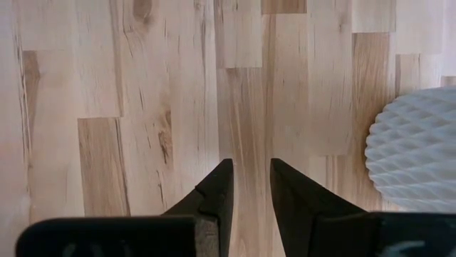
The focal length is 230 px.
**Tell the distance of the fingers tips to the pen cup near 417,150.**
0.136 metres.

